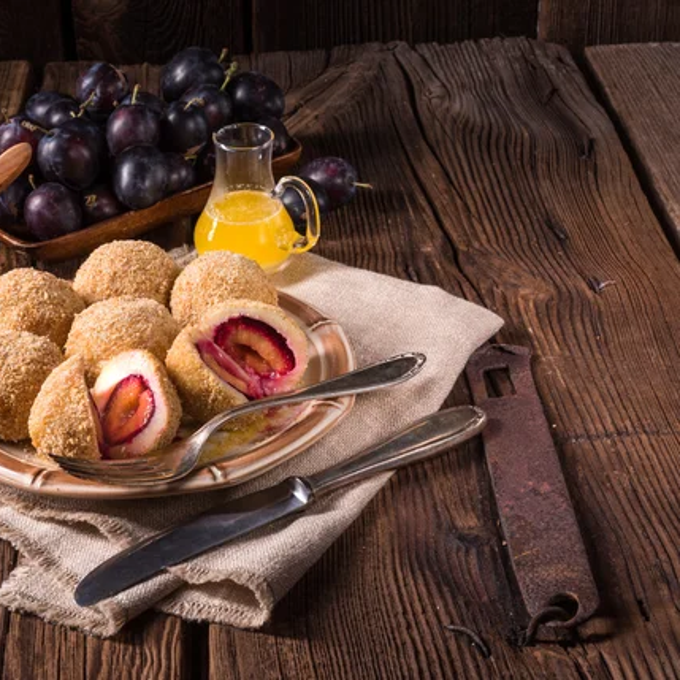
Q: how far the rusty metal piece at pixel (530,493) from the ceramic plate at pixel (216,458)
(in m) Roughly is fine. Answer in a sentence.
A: In the real scene, the rusty metal piece at pixel (530,493) and the ceramic plate at pixel (216,458) are separated by 0.16 meters, point to point.
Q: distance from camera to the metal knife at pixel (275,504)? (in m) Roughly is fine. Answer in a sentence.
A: Seen from the camera, the metal knife at pixel (275,504) lies at a depth of 0.89 meters.
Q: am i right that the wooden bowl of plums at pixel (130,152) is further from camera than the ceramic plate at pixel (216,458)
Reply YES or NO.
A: YES
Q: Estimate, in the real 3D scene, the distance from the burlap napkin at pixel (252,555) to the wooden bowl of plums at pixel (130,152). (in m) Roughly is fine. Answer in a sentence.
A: The estimated distance from the wooden bowl of plums at pixel (130,152) to the burlap napkin at pixel (252,555) is 0.39 meters.
